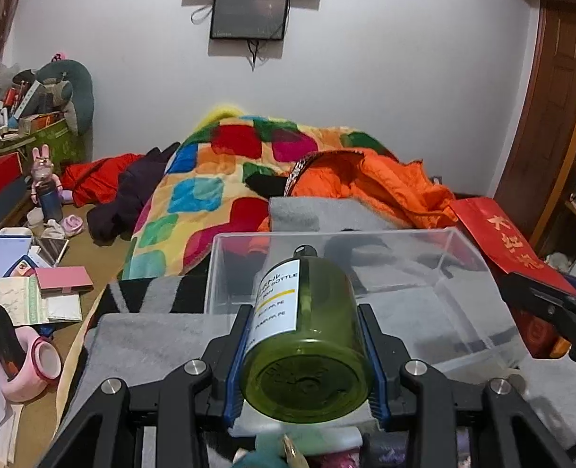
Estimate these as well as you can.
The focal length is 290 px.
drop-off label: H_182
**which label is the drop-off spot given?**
The drop-off label is H_182.

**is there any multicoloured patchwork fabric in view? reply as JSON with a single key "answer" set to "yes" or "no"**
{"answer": "yes"}

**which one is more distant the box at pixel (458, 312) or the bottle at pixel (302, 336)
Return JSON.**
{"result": "box"}

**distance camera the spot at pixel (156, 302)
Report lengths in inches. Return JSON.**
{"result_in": 11.0}

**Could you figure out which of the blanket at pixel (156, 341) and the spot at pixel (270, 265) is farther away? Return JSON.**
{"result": "spot at pixel (270, 265)"}

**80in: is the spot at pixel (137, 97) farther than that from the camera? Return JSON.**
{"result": false}

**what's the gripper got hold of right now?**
It's holding a green glass bottle, seen end-on.

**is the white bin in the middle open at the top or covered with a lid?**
The white bin is open at the top.

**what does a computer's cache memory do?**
It keeps recently or often used data close to the processor so it can be read faster.

